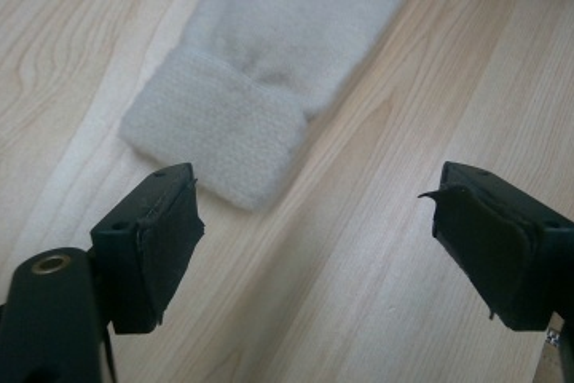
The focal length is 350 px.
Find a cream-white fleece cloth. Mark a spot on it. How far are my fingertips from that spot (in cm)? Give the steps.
Where the fingertips would meet: pixel (308, 176), depth ~ 10.8 cm
Cream-white fleece cloth: pixel (252, 75), depth ~ 15.8 cm
Forward = object depth - fingertip depth = 15.8 - 10.8 = 5.0 cm
Right of the fingertips ~ -2.3 cm
Down from the fingertips ~ -4.8 cm
Distance = sqrt(forward**2 + right**2 + down**2) = sqrt(5.0**2 + (-2.3)**2 + (-4.8)**2) = 7.3 cm
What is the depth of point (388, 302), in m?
0.160
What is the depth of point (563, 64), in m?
0.208
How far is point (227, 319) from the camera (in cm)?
14.9
